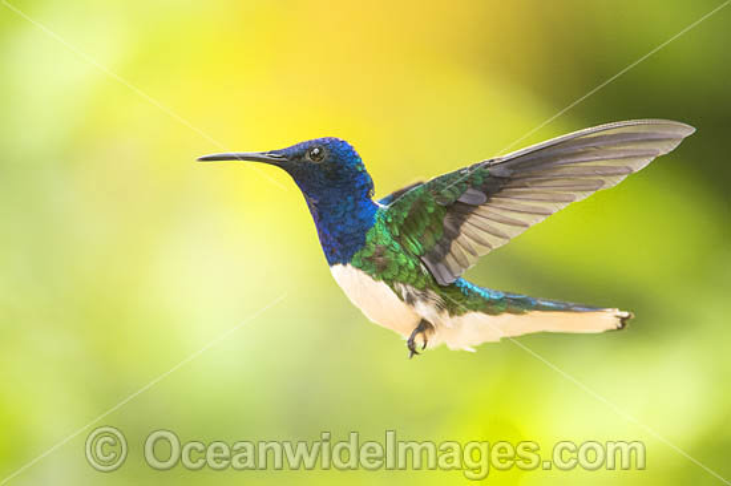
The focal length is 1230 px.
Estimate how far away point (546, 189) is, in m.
0.251
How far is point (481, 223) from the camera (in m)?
0.262
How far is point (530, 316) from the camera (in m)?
0.278
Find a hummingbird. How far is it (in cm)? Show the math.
Pixel: (457, 227)
Endpoints: (198, 160), (693, 132)
Size in the image = √((693 − 198)² + (160 − 132)²) = 496 px
True size ≈ 10.5 cm
Distance from the camera = focal length × true size / size in the image = 1230 × 10.5 / 496 = 26.0 cm
